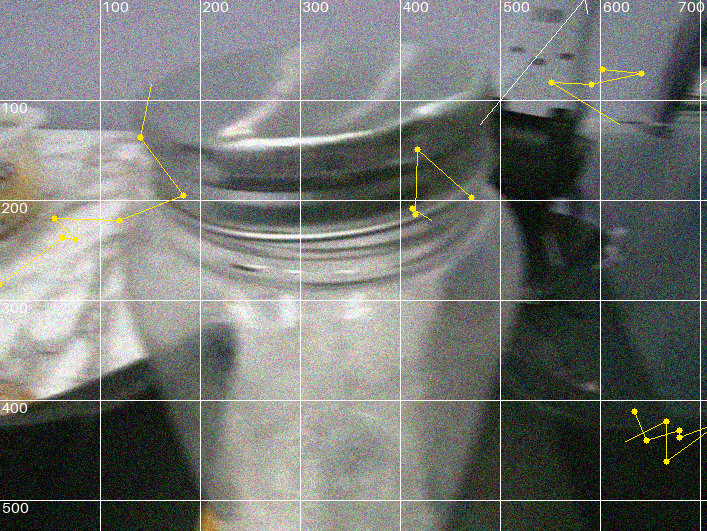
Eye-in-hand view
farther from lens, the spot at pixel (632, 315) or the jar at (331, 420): spot at pixel (632, 315)
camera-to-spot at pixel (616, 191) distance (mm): 511
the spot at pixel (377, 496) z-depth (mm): 71
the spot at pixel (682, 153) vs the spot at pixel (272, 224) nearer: spot at pixel (272, 224)
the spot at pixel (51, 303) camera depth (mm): 398
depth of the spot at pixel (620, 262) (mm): 418
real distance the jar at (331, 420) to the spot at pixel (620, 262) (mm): 445
